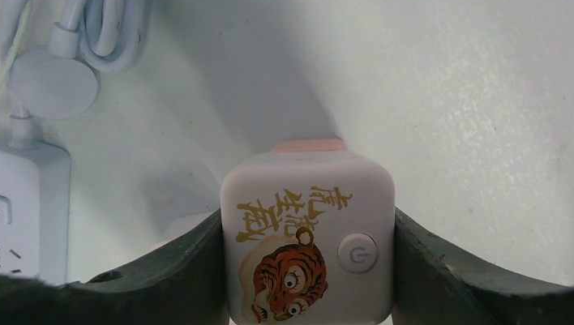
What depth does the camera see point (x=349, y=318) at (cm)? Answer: 11.0 cm
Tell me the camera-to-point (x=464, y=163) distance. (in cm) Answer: 18.6 cm
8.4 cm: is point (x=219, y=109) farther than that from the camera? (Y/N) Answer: Y
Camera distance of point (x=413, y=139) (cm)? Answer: 18.7 cm
